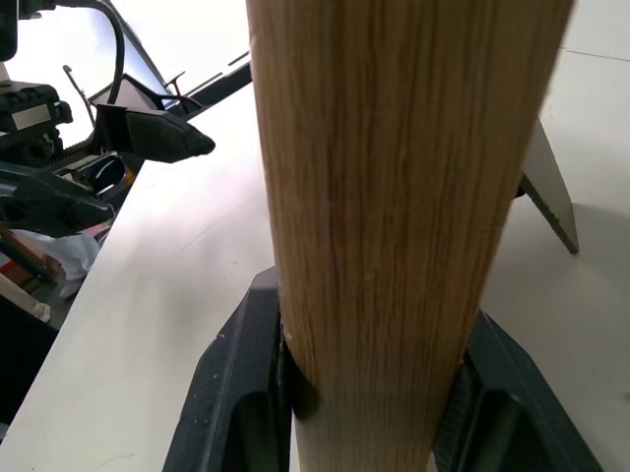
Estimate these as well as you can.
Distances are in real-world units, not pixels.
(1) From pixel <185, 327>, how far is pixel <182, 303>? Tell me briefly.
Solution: Just about 2.3 cm.
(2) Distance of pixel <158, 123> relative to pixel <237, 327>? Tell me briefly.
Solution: 17.4 cm
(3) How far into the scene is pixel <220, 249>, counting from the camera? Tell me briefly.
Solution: Approximately 25.8 cm.
